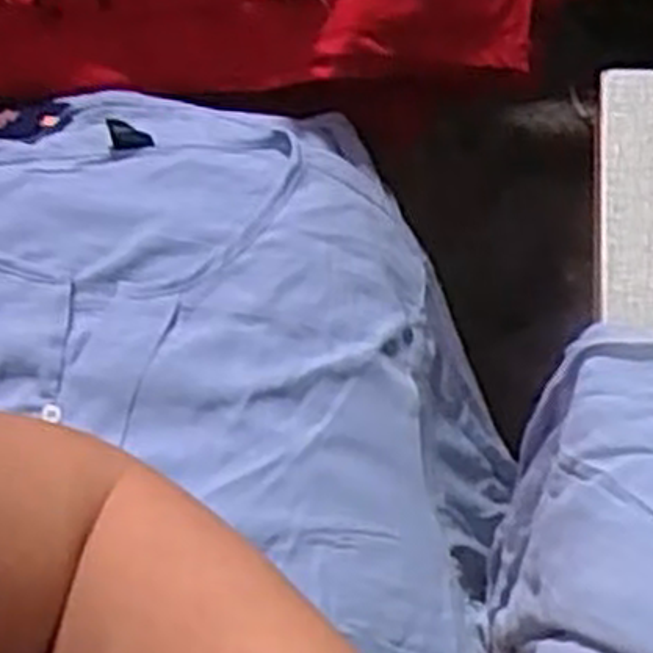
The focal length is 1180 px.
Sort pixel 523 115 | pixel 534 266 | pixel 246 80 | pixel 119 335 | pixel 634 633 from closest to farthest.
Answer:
pixel 634 633 < pixel 119 335 < pixel 246 80 < pixel 534 266 < pixel 523 115

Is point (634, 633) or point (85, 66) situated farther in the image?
point (85, 66)

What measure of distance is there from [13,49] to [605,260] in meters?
0.512

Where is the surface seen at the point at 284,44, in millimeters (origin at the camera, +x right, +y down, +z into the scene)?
(-27, -176, 724)

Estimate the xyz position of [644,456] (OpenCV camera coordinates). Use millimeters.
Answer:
(96, 39, 356)

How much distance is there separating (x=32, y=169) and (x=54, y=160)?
1.5cm

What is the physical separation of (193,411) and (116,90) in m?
0.244

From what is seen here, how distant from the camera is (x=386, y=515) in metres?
0.659

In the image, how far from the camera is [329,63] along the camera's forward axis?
2.333ft

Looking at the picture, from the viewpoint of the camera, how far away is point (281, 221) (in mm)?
694

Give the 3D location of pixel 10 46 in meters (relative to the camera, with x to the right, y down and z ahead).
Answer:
(-0.210, -0.186, 0.780)

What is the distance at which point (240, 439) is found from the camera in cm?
65.4

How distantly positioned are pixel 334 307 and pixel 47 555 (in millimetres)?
359

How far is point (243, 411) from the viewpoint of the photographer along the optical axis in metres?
0.656

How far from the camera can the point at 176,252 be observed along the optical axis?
0.689 meters

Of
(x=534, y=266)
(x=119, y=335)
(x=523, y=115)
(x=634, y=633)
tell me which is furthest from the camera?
(x=523, y=115)

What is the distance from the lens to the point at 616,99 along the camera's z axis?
444mm

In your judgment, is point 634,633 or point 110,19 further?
point 110,19

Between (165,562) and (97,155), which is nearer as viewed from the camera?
(165,562)

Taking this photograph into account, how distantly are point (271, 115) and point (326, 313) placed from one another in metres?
0.146

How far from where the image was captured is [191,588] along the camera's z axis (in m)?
0.340

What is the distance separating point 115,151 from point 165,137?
0.033 metres

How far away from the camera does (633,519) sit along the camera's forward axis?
346 mm
